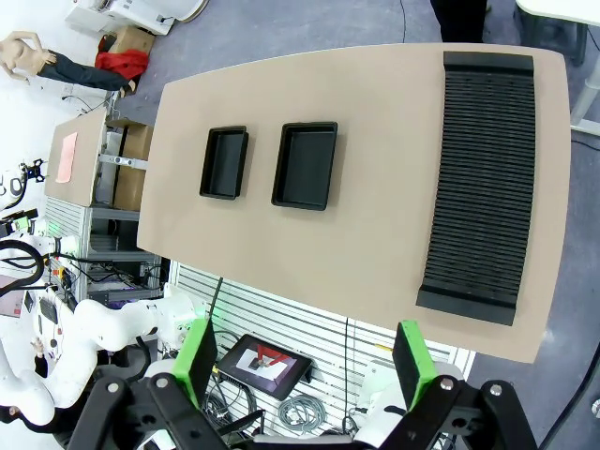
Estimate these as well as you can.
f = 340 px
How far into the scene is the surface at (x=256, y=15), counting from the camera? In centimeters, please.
198.4 cm
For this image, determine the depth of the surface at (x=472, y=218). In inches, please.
21.0 in
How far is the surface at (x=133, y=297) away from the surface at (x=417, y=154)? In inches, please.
84.7 in
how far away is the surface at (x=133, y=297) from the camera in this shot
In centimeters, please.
213.6 cm
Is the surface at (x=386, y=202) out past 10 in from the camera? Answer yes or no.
yes
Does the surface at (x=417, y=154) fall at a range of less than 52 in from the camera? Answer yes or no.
yes
